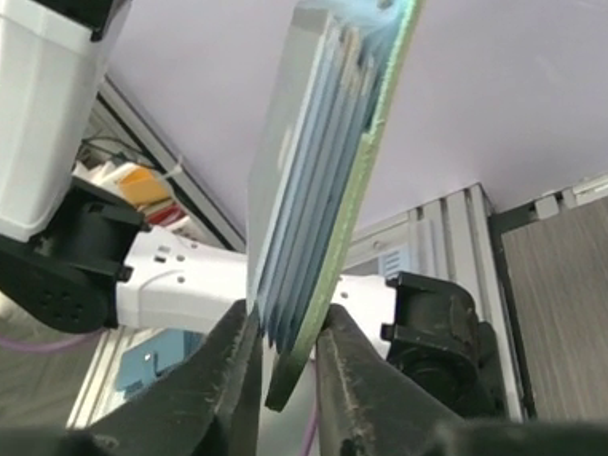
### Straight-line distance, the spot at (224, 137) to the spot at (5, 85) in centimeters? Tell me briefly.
Straight line: 42 cm.

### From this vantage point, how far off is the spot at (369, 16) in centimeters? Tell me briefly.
13 cm or so.

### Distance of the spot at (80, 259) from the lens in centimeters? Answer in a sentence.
It's 46 cm away.

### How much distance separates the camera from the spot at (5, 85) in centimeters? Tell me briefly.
Close to 37 cm.

